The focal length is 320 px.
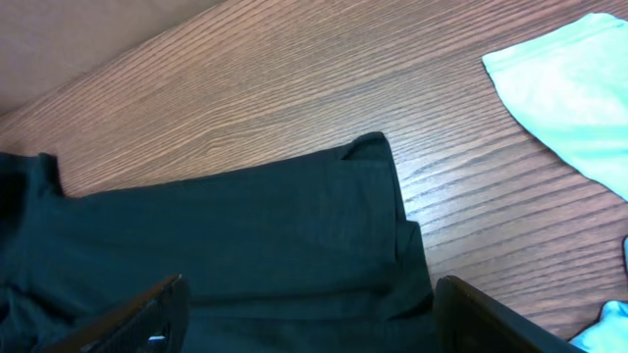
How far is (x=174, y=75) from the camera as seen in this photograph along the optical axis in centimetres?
36.9

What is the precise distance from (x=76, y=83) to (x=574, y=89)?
545 millimetres

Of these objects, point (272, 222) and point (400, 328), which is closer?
point (400, 328)

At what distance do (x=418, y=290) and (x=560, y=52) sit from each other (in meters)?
0.211

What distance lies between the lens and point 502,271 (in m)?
0.231

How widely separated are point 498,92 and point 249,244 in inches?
9.84

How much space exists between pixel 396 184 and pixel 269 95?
15.5 centimetres

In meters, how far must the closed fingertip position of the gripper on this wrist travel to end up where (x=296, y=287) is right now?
0.193

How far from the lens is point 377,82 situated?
0.289 m

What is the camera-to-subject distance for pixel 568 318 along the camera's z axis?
0.214 metres

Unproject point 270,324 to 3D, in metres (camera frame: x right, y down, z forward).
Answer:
(-0.036, 0.131, 0.278)

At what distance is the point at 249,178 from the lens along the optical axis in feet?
1.022

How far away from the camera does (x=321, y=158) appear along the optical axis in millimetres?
292

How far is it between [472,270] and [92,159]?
42.5cm

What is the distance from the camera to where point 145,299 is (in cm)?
7.3

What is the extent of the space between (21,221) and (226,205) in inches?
11.87

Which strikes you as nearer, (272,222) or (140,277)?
(272,222)

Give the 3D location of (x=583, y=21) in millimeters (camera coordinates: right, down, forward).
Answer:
(203, -115, 235)

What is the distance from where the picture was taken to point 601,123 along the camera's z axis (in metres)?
0.220

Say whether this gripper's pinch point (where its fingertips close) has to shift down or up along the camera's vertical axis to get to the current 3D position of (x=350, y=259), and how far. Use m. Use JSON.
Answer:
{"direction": "down", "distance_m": 0.036}

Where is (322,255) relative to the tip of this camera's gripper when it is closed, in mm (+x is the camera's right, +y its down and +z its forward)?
(10, 35, 180)

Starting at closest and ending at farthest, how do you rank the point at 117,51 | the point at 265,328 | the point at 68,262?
the point at 265,328 → the point at 68,262 → the point at 117,51

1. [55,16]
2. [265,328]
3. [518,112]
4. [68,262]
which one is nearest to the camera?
[518,112]

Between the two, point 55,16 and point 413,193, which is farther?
point 55,16

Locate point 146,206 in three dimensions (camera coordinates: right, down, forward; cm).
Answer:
(-17.9, 3.4, 34.6)

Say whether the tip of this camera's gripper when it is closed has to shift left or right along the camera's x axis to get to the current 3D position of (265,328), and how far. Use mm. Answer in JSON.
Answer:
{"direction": "left", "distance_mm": 40}

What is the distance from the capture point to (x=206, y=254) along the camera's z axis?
1.021 ft
